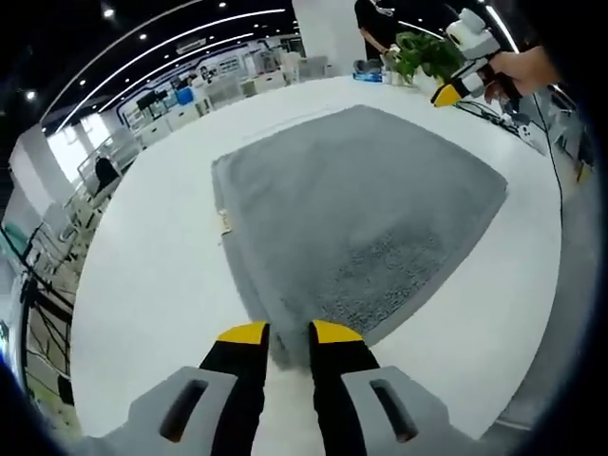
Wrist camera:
Q: Camera-wise, the spot at x=255, y=92 or the grey towel at pixel x=362, y=199, which is closer?
A: The grey towel at pixel x=362, y=199 is closest.
Q: What's the distance from my viewpoint to the small tag at pixel x=225, y=220?
A: I'd estimate 21.9 centimeters.
Q: Between the spot at x=201, y=119 and the white round table at pixel x=142, y=266, what's closest to the camera?
A: The white round table at pixel x=142, y=266 is closer to the camera.
Q: depth from camera for the spot at x=257, y=214
A: 21.5 centimeters from the camera.
